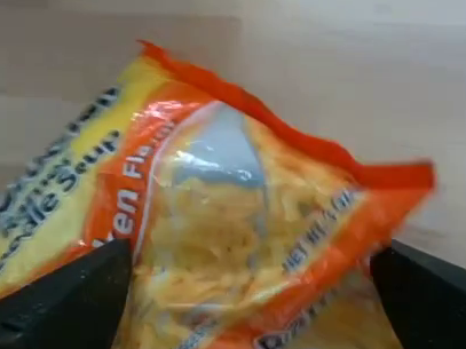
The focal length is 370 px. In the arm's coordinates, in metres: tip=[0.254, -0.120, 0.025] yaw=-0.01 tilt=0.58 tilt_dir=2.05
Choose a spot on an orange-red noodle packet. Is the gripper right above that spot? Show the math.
Orange-red noodle packet: pixel (203, 208)
Going straight down, the gripper lands at: (262, 262)
Gap right in the image ~ -0.012 m
Gap up in the image ~ 0.015 m
Image right, in the arm's axes = (cos(yaw), sin(yaw)) = (cos(-0.01), sin(-0.01)) = (1.000, -0.010)
Image up, in the arm's axes = (-sin(yaw), cos(yaw)) = (0.010, 1.000)
Move = gap right * image right + gap up * image up = -0.012 * (1.000, -0.010) + 0.015 * (0.010, 1.000) = (-0.012, 0.015) m
Goal = tip + move = (0.254, -0.120) + (-0.012, 0.015) = (0.242, -0.105) m
Distance to move = sqrt((-0.012)**2 + 0.015**2) = 0.019 m
Lined up (within 0.02 m)? 0.019 < 0.02, so yes
